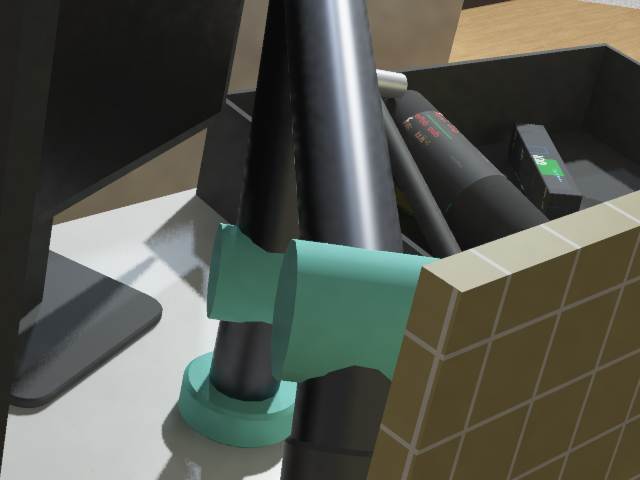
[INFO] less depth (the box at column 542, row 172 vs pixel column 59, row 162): Pixel column 59, row 162.
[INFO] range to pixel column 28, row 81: 76 cm.
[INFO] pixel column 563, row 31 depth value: 435 cm.
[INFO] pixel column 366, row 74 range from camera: 109 cm.
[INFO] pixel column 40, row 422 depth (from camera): 135 cm.
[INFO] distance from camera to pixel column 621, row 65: 203 cm.
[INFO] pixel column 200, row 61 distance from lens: 157 cm.
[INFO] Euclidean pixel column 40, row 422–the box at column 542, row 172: 72 cm.
